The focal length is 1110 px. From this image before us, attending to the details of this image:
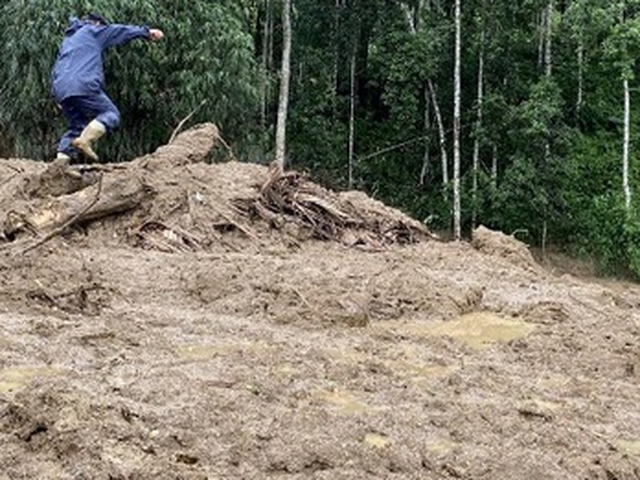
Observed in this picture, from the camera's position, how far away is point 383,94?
67.4ft

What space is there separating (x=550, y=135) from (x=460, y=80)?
6.92ft

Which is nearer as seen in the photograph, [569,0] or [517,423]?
[517,423]

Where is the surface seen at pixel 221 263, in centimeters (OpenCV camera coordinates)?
(-67, 16, 776)

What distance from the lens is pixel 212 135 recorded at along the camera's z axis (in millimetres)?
10577

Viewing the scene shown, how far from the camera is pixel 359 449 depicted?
442 centimetres

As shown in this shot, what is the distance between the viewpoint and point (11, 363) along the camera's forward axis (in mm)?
5302

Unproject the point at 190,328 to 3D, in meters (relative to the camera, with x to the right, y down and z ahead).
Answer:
(-0.72, 0.49, 6.31)

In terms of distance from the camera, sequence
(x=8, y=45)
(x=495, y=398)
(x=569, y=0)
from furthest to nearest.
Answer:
(x=569, y=0)
(x=8, y=45)
(x=495, y=398)

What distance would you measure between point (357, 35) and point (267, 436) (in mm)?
16739

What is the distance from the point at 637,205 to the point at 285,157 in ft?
19.8

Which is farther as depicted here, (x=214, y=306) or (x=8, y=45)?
(x=8, y=45)

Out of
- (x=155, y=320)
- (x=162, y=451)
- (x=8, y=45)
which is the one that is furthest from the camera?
(x=8, y=45)

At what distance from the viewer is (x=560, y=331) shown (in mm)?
6619

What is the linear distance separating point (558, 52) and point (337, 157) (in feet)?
14.4

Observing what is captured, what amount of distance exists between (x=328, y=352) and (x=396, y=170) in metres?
14.4

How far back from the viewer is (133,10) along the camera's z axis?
568 inches

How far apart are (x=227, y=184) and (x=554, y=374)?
4129mm

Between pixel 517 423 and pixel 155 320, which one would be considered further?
pixel 155 320

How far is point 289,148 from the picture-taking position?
19972mm

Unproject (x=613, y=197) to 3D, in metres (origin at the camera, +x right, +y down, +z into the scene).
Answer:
(4.65, -0.67, 17.37)

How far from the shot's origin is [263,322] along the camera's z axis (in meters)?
6.56

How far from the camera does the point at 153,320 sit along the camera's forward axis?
6.40 metres
